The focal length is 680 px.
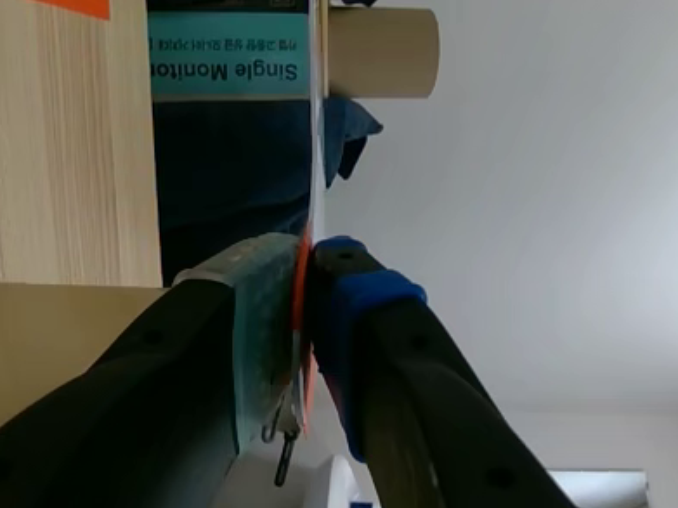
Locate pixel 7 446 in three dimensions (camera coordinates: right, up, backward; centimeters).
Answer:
(-3.2, -1.9, -6.8)

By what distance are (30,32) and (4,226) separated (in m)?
0.094

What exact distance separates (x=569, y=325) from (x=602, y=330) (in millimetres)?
103

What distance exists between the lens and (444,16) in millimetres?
1065

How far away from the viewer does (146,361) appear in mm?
83

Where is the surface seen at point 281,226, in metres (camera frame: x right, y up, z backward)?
(-0.050, 0.024, -0.598)

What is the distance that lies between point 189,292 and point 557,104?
1.205 meters

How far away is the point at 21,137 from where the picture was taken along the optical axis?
1.048 feet

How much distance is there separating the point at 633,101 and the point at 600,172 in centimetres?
19.4

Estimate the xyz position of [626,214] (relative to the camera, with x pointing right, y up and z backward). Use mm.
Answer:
(627, 87, -1448)

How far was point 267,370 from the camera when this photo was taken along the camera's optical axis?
0.364ft

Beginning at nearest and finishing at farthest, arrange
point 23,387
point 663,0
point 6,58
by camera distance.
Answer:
point 23,387 → point 6,58 → point 663,0

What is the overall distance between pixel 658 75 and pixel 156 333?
1226mm

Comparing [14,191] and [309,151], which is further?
[309,151]

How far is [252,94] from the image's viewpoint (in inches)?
21.64

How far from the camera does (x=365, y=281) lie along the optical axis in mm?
107

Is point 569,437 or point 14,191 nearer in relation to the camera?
point 14,191

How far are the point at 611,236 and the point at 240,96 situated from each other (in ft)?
3.945

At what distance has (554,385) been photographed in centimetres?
224.9

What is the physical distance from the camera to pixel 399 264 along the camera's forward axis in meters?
1.683

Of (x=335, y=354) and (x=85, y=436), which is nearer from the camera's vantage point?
(x=85, y=436)

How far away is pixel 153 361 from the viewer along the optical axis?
83 mm

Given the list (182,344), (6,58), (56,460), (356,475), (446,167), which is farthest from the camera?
(356,475)
